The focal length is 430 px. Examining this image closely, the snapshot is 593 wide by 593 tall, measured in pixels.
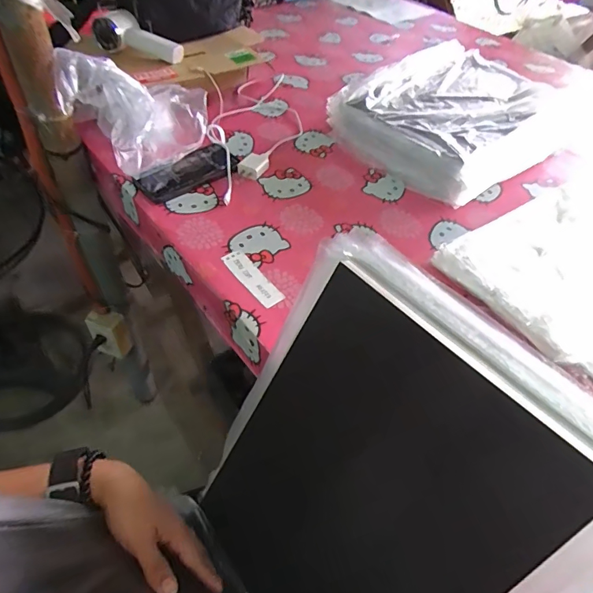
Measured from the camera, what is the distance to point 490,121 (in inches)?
28.81

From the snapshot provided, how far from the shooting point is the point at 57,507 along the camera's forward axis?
0.34 meters

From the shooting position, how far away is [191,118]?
0.71m

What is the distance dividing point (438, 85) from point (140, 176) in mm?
572

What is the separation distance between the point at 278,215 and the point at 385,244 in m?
0.28

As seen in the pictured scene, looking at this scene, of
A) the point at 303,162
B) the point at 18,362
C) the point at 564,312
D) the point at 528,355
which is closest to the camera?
the point at 528,355

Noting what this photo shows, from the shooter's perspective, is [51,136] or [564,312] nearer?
[564,312]

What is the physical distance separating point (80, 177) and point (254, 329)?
0.47 metres

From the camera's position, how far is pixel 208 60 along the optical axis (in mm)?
829

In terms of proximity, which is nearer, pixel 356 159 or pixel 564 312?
pixel 564 312

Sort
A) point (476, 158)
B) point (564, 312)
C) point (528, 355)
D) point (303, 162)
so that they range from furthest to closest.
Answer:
point (303, 162) > point (476, 158) > point (564, 312) > point (528, 355)

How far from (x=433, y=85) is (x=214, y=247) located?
53.6 centimetres

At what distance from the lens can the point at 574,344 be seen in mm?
499

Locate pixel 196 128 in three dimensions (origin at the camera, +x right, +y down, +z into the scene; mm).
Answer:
(-166, -280, 722)

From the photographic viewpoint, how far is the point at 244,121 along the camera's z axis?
81.3 cm

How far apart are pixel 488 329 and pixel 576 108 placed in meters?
0.69

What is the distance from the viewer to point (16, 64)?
2.169ft

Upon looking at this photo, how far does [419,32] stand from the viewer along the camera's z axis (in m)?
1.23

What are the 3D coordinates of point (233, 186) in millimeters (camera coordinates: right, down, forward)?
(-100, -174, 686)

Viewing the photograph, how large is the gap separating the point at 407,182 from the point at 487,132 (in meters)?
0.15

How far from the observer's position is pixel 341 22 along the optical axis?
126.4cm

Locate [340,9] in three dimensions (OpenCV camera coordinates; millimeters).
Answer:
(135, -878, 1324)

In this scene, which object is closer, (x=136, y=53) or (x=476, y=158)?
(x=476, y=158)
